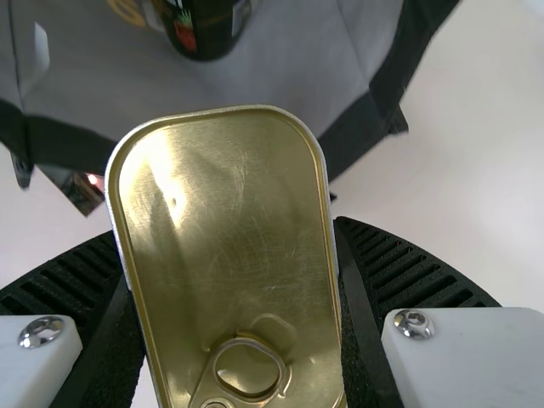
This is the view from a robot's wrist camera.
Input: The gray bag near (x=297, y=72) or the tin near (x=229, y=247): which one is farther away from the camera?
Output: The gray bag
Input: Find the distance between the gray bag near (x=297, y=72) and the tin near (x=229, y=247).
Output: 23.4 cm
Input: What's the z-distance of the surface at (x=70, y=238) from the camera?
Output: 26.3 cm
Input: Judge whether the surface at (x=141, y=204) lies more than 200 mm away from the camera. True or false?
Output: False
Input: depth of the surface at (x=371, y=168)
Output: 29.2 cm
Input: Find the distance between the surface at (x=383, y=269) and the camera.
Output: 8.7 cm
